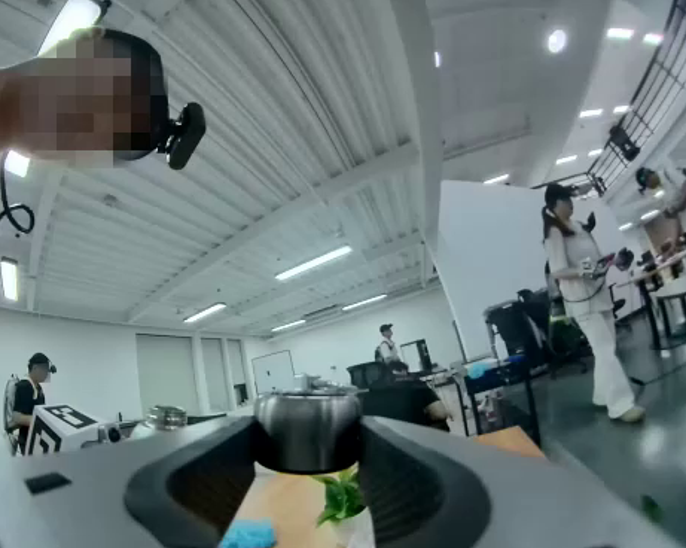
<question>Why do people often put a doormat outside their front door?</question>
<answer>It lets people wipe dirt and water off their shoes before going inside.</answer>
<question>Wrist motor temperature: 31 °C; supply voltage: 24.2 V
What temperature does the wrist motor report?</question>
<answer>31 °C</answer>
<question>What's the z-distance of pixel (x=494, y=414) from the camera, in feet? Tell me briefly.</question>
<answer>Estimated at 4.9 ft.</answer>
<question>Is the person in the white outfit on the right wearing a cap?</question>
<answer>Yes, a dark cap.</answer>
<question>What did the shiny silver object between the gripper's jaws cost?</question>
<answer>The photo can't tell us what the silver object cost.</answer>
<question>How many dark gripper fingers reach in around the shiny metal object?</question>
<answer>There are two dark gripper fingers.</answer>
<question>From where the camera sits, does the spot seen at (x=310, y=431) lie nearer than pixel (x=369, y=386)? (yes/no)</question>
<answer>Yes.</answer>
